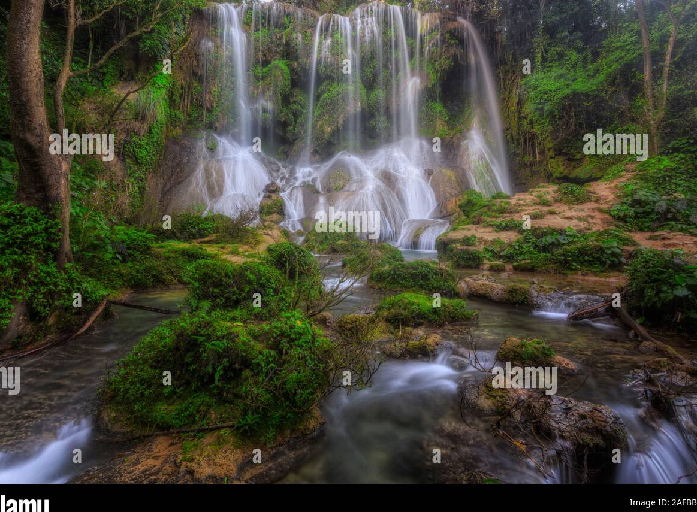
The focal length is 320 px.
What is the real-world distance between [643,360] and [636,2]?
19910 mm

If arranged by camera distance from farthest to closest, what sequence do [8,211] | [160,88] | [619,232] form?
[160,88]
[619,232]
[8,211]

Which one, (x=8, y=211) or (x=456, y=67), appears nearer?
(x=8, y=211)

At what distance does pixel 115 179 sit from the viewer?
533 inches

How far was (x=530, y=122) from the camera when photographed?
19.8m

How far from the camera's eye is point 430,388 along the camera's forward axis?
13.4 feet

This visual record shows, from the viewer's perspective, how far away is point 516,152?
2099cm

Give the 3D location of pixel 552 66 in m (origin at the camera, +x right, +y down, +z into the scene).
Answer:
(12.44, -11.60, 19.39)

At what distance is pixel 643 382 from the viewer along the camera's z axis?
381 centimetres

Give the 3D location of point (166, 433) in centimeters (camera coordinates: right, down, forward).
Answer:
(-155, 151, 275)

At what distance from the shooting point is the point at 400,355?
4749mm

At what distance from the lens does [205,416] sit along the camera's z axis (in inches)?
112

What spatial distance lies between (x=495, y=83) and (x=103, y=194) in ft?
81.0

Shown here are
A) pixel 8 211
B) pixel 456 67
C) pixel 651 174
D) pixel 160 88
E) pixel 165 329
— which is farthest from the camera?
pixel 456 67

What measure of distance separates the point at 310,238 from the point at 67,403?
10.8 meters

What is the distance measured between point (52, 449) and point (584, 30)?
94.4ft

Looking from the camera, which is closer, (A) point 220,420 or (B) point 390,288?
(A) point 220,420

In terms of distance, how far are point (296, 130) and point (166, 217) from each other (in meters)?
14.7

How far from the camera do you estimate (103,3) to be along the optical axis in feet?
41.3

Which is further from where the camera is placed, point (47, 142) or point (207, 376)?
point (47, 142)

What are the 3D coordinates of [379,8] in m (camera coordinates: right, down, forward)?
(2.33, -18.43, 23.55)

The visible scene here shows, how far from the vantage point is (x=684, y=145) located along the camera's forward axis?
539 inches

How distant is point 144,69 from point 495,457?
72.6 feet
